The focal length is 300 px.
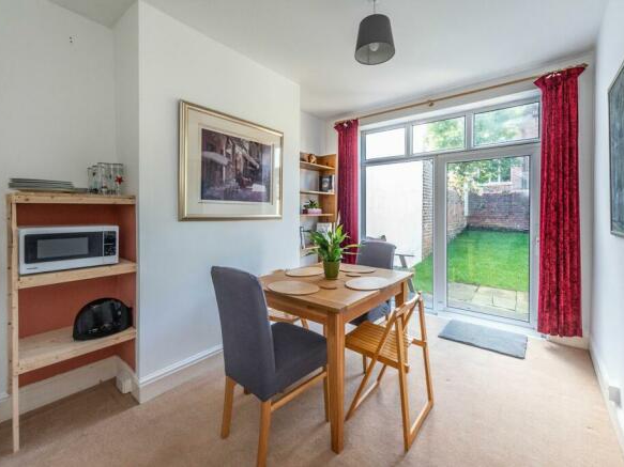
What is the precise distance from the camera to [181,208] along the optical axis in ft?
7.13

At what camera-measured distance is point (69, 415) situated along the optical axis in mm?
1859

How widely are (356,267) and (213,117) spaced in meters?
1.65

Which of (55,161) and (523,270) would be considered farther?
(523,270)

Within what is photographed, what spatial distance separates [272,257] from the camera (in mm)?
2928

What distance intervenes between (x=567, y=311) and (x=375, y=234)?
218cm

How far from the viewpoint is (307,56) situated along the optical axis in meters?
2.61

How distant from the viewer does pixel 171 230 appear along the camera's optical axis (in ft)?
7.03

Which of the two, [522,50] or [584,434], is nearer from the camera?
[584,434]

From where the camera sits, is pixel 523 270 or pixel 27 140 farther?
pixel 523 270

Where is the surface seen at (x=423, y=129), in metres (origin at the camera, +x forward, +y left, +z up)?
(3.64, -1.37, 1.28)

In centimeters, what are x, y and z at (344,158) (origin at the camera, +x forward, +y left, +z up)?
(402, -44, 101)

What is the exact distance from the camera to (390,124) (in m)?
3.86

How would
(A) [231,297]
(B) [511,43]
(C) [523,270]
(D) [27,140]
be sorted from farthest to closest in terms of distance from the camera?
(C) [523,270] → (B) [511,43] → (D) [27,140] → (A) [231,297]

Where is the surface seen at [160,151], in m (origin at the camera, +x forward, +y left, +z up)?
(2.06, 1.04, 0.57)

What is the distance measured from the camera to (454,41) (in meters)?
2.36

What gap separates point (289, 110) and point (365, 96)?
1.03 meters

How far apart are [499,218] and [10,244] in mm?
3968

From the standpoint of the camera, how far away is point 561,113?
101 inches

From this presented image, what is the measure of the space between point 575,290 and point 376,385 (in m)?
2.02

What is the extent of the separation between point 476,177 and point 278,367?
3013 mm

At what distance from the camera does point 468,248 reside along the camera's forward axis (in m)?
3.39

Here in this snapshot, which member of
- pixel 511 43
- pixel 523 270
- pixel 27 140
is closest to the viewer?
pixel 27 140
